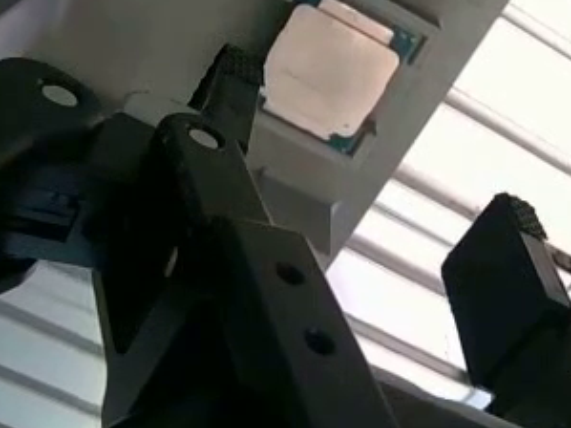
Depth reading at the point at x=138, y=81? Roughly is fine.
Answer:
Somewhere near 12 in.
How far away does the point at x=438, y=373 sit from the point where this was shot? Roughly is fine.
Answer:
Its depth is about 15 in.
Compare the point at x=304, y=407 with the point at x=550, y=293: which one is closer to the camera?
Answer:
I'd say the point at x=304, y=407.
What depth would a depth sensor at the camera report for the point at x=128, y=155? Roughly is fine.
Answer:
Depth: 4 in.
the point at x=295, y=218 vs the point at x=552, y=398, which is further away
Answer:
The point at x=295, y=218 sits farther back.
